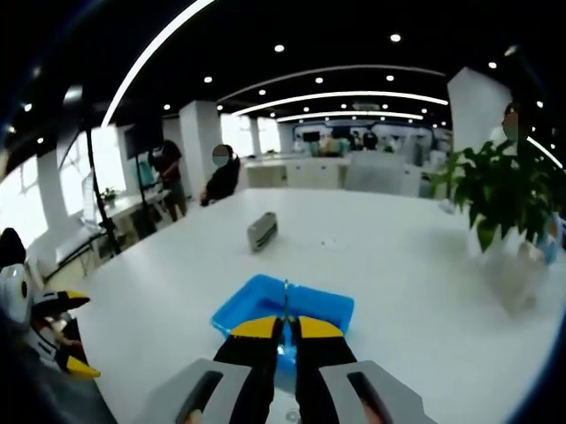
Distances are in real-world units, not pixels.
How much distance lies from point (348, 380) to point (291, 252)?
42.3 centimetres

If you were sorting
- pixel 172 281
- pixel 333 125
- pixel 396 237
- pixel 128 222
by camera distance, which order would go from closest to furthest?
pixel 172 281 < pixel 396 237 < pixel 128 222 < pixel 333 125

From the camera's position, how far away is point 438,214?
57.3 centimetres

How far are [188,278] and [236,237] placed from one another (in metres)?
0.215

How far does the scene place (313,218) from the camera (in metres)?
0.645

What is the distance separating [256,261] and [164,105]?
430.9 cm

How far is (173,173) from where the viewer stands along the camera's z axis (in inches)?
81.87

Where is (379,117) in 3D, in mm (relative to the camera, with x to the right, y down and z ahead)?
(2729, -3135, 4294)

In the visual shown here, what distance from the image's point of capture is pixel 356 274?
359 millimetres

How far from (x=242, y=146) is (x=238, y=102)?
1.505 metres

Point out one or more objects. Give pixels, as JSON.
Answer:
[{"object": "potted plant", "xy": [504, 189]}, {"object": "tweezers", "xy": [286, 298]}]

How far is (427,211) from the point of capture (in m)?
0.604

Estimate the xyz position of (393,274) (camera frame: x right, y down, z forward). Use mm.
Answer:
(225, 104, 338)

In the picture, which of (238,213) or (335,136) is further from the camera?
(335,136)

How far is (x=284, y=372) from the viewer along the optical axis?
7.44 inches

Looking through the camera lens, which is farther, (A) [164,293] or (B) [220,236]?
(B) [220,236]

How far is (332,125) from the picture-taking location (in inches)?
192.43

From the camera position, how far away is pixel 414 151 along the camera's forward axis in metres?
2.399
